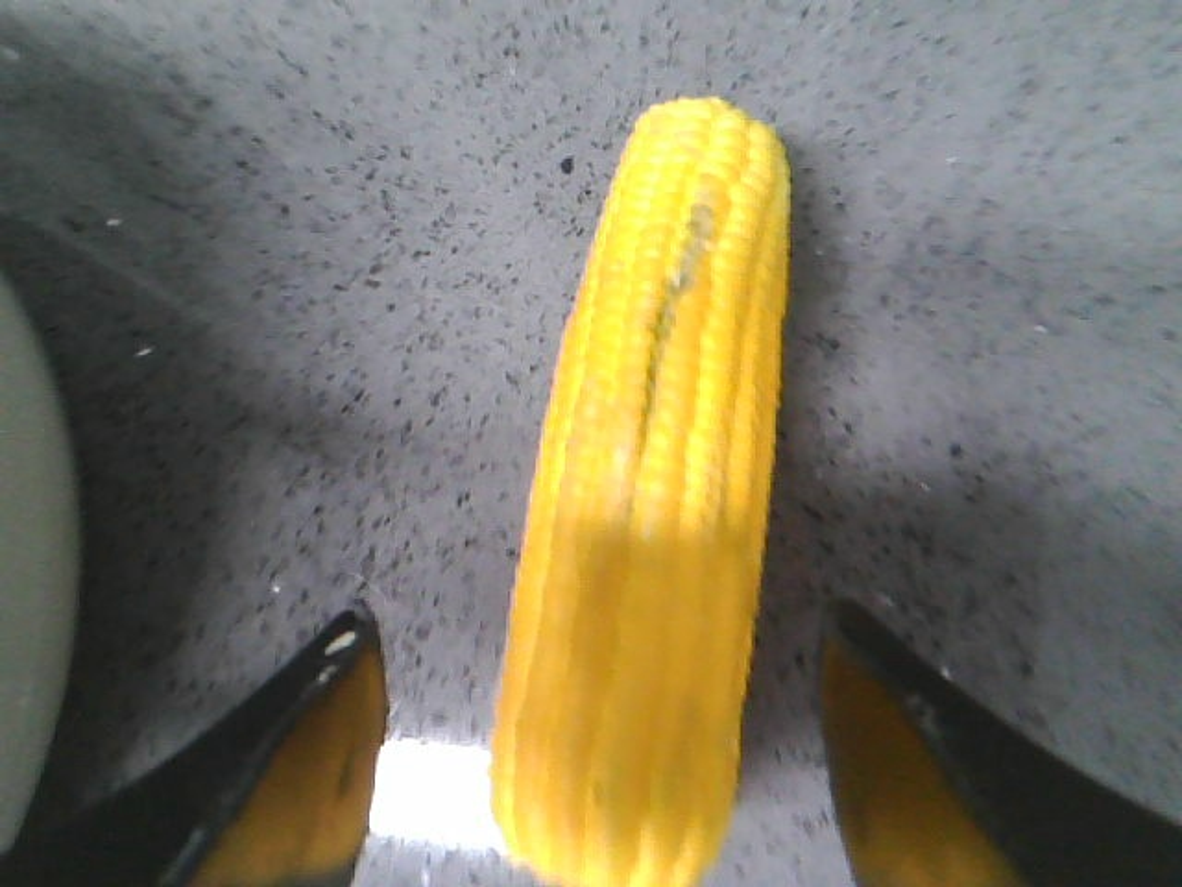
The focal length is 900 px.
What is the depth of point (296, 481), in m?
0.226
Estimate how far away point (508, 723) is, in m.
0.169
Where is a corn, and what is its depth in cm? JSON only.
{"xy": [647, 522], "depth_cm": 16.7}
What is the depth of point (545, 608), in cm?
16.9
